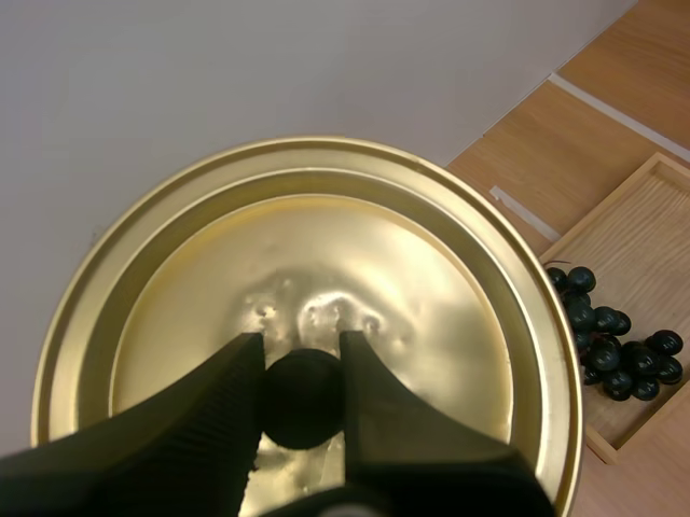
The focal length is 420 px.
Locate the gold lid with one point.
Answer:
(431, 280)

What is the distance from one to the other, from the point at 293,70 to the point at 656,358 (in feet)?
1.12

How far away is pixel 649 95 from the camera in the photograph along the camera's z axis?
47.3 centimetres

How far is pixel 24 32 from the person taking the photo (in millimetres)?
156

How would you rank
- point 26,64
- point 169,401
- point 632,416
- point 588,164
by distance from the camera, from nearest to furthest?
1. point 169,401
2. point 26,64
3. point 632,416
4. point 588,164

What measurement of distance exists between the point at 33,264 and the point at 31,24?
0.405ft

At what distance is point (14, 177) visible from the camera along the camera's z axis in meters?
0.19

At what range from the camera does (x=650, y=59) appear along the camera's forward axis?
49.0 cm

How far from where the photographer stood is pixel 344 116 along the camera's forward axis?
1.030 ft

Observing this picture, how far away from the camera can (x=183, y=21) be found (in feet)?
0.63

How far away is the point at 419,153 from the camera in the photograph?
16.82 inches

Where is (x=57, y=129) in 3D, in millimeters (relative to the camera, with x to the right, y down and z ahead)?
(-132, -57, 186)

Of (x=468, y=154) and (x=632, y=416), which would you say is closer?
(x=632, y=416)

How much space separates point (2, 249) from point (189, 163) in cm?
10.1

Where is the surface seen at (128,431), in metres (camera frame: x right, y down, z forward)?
(-0.035, 0.028, 0.066)

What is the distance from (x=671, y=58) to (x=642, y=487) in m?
0.47

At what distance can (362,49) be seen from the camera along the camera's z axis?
279mm

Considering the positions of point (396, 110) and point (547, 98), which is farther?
point (547, 98)
